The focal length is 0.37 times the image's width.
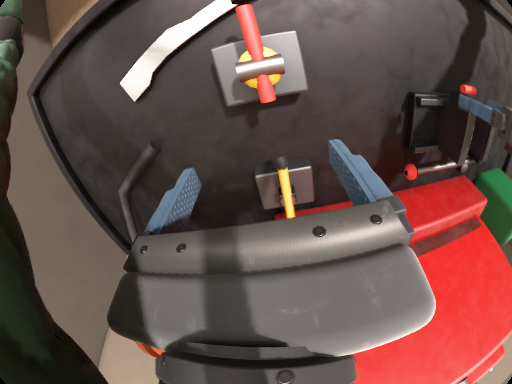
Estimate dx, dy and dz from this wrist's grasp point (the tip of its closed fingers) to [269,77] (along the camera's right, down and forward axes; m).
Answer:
(0.013, -0.116, 0.051)

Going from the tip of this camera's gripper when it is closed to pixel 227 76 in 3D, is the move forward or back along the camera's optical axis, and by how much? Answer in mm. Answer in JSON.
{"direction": "forward", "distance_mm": 89}

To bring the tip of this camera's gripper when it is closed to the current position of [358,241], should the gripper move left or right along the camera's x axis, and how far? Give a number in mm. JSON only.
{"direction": "right", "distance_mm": 28}

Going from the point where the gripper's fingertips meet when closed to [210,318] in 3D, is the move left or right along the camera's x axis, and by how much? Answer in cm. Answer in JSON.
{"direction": "left", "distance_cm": 1.6}

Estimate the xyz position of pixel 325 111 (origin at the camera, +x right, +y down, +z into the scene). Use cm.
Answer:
(12.6, -14.6, 30.8)

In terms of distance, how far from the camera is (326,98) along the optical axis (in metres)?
0.29

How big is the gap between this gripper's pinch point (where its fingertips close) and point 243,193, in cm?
28.1

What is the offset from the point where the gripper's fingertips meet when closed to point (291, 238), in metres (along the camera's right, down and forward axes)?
(0.008, 0.038, -0.092)

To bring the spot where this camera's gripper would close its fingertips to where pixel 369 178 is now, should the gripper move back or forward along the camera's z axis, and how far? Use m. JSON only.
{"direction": "back", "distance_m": 0.061}

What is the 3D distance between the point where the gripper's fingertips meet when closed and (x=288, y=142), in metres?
0.22

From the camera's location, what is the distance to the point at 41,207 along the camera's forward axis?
674 mm

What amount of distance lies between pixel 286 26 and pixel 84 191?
674mm

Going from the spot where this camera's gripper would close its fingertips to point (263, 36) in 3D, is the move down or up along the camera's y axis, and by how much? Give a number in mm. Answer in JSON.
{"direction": "up", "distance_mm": 192}

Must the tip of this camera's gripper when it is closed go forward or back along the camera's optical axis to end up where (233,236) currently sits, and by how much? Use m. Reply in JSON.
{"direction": "back", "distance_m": 0.085}

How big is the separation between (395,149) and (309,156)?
0.21 m

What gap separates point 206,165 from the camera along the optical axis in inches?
15.19

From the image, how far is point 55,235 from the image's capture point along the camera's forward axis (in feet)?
2.48

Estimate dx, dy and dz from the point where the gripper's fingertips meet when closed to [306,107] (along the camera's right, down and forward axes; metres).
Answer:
(0.086, -0.127, 0.155)

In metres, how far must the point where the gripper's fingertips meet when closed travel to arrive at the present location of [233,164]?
0.24

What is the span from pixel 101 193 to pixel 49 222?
99.2 cm
